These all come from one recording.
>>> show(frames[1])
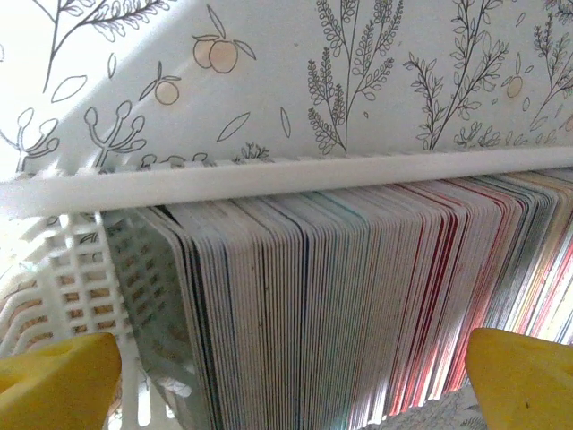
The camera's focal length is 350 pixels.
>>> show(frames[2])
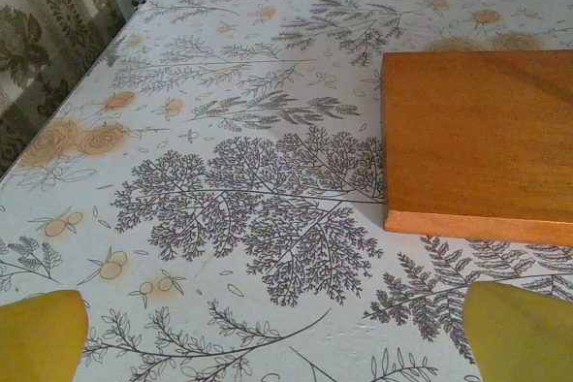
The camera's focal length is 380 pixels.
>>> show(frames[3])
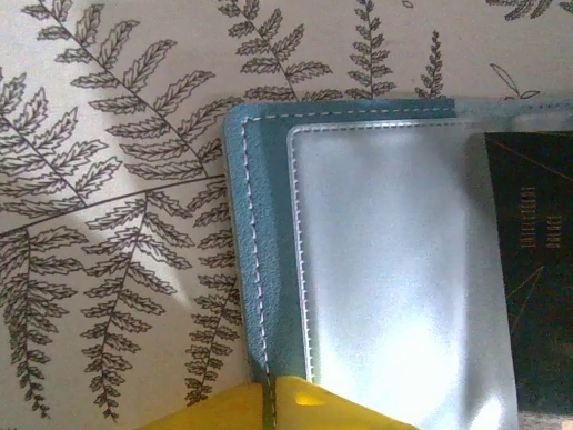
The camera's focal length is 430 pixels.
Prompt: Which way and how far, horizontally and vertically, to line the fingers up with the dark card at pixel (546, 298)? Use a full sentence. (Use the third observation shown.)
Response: In the plane perpendicular to the gripper's axis, the tool must move to align with the dark card at pixel (546, 298) by 7.0 centimetres right and 1.2 centimetres up.

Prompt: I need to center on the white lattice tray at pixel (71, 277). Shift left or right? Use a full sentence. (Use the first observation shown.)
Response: Compared with the jaws, the white lattice tray at pixel (71, 277) is off to the left.

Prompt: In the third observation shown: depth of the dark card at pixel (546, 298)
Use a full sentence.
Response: The depth at the dark card at pixel (546, 298) is 10.8 centimetres.

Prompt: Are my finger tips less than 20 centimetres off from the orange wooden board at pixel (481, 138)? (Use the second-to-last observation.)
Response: yes

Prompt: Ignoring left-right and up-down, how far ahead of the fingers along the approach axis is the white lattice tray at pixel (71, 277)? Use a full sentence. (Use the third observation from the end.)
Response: The forward offset of the white lattice tray at pixel (71, 277) from the gripper's fingertips along the tool axis is 2.1 centimetres.

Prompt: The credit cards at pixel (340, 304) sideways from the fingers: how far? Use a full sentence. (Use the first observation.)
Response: The lateral move that lines the hand up with the credit cards at pixel (340, 304) is 1.2 centimetres right.

